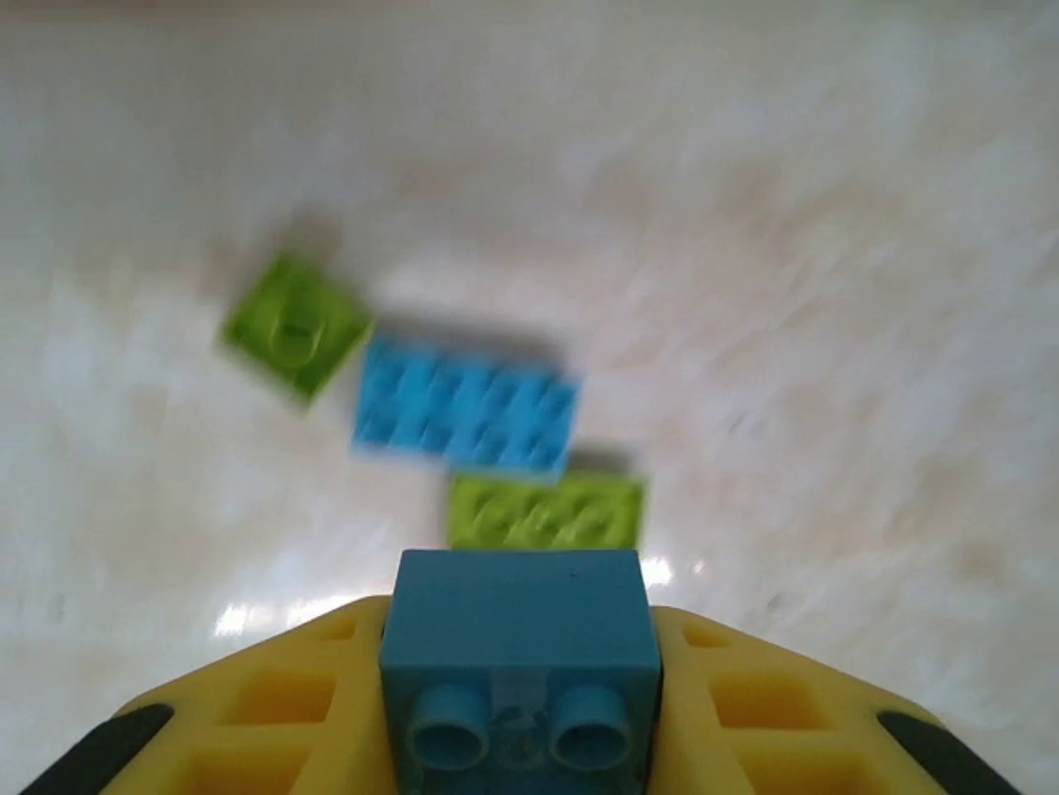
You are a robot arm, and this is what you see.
<question>Grasp planning: width of the green brick at 300,323? Answer in millimeters. Tell me briefly.</question>
<answer>It's about 29 mm across.</answer>
<question>I want to know how far the blue lego at 520,661 is from the camera. Answer in millimeters. Tell me briefly.</question>
<answer>I'd say 73 mm.</answer>
<question>In this picture, how far from the camera is the green brick at 300,323? Answer in millimeters. Tell me briefly.</question>
<answer>Roughly 177 mm from the viewpoint.</answer>
